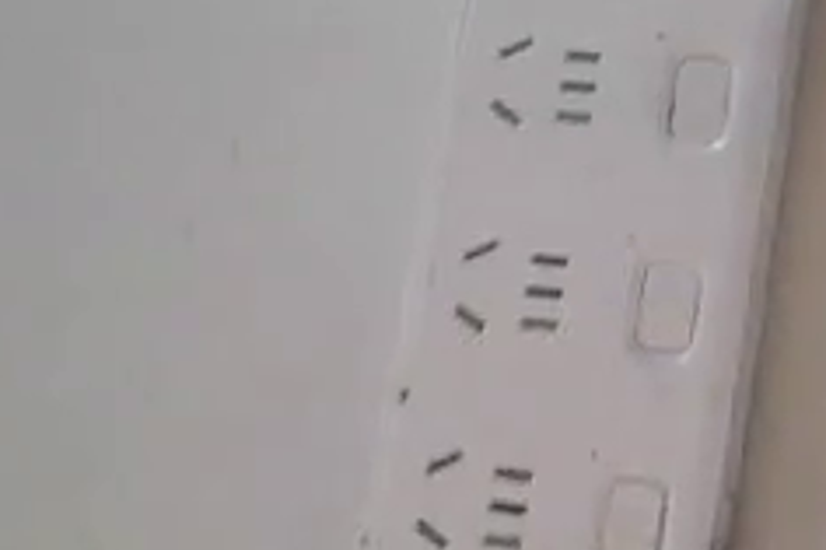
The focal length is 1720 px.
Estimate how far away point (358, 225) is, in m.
0.383
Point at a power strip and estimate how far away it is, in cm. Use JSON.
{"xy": [589, 271], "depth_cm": 34.4}
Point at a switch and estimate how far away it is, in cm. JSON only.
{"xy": [705, 78], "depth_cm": 35.3}
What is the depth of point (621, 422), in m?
0.334
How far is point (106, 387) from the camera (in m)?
0.386
